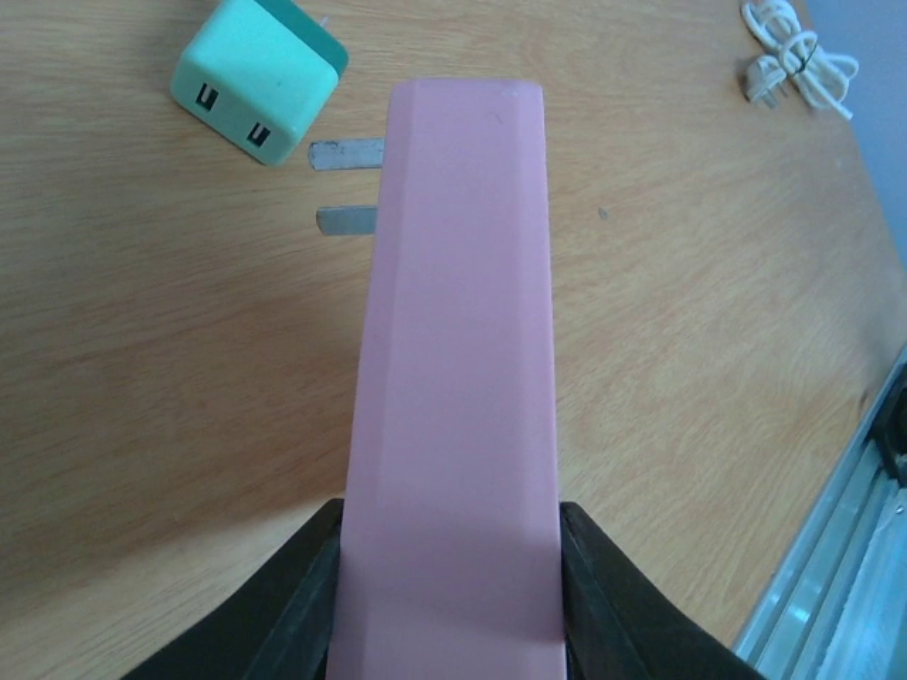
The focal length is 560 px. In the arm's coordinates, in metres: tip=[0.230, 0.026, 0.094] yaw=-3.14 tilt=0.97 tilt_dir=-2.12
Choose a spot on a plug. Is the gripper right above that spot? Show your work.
Plug: pixel (260, 71)
Spot straight below the gripper: (452, 532)
Offset right in the image ~ -0.029 m
Offset up in the image ~ 0.131 m
Image right, in the arm's axes = (cos(yaw), sin(yaw)) = (cos(-3.14), sin(-3.14)) = (-1.000, -0.002)
Image up, in the arm's axes = (-sin(yaw), cos(yaw)) = (0.002, -1.000)
Move = offset right * image right + offset up * image up = -0.029 * (-1.000, -0.002) + 0.131 * (0.002, -1.000) = (0.029, -0.131) m
New position = tip + move = (0.230, 0.026) + (0.029, -0.131) = (0.259, -0.105) m
Length of the move = sqrt(0.029**2 + (-0.131)**2) = 0.134 m
Lined up (within 0.02 m)? 0.134 >= 0.02, so no
